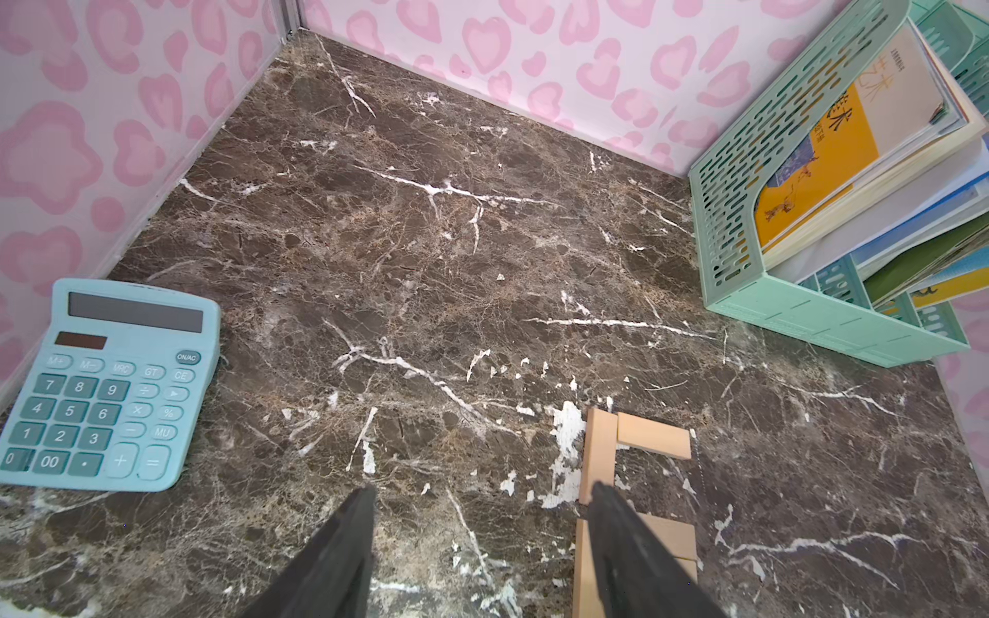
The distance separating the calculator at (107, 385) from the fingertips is 336 millimetres.
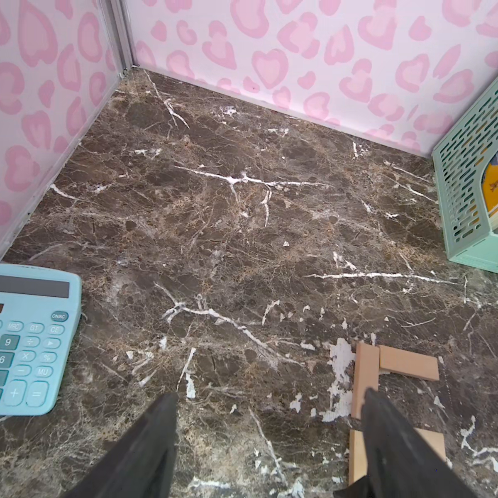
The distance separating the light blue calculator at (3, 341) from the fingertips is 354 millimetres.
